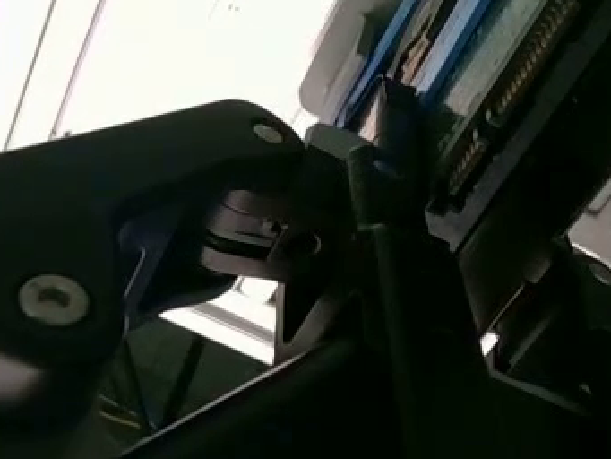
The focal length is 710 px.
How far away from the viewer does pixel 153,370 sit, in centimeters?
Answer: ~151.2 cm
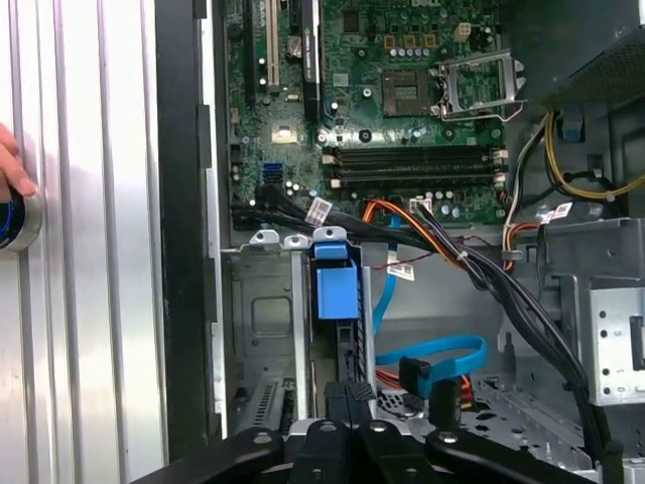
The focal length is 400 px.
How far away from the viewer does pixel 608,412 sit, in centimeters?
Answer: ~23.9 cm
